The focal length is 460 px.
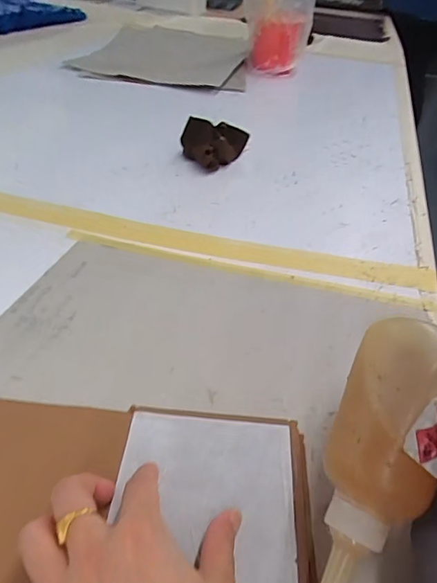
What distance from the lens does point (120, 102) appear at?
3.345 ft

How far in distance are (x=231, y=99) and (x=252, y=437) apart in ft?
2.84

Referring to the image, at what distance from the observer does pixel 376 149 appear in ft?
2.51

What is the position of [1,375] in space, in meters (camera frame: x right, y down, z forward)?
(-0.164, 0.064, 0.350)

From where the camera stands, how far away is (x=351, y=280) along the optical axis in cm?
46.7

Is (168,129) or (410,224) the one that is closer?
(410,224)

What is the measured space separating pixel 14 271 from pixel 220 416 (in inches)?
11.97

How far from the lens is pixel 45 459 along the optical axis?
299mm

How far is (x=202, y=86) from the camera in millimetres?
958

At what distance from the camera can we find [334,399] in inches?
13.73

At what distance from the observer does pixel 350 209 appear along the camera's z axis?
0.60 meters

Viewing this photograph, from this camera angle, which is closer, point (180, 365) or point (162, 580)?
point (162, 580)

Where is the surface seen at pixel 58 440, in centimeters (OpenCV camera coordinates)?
(-10.7, 10.0, 31.0)

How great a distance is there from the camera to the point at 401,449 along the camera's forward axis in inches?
8.58

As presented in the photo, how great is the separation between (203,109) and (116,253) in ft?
2.03

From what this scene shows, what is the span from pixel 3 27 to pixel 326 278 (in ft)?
3.85

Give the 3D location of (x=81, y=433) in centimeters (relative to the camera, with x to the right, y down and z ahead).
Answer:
(-9.4, 9.7, 31.5)

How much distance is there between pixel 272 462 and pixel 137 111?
925mm

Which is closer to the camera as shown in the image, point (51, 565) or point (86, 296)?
point (51, 565)

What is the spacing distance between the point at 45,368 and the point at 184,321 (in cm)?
12.1

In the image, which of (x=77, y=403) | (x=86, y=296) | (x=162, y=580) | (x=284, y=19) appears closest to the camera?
(x=162, y=580)

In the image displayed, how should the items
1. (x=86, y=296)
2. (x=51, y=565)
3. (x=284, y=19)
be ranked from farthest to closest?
(x=284, y=19), (x=86, y=296), (x=51, y=565)

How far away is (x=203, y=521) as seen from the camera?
0.27 m
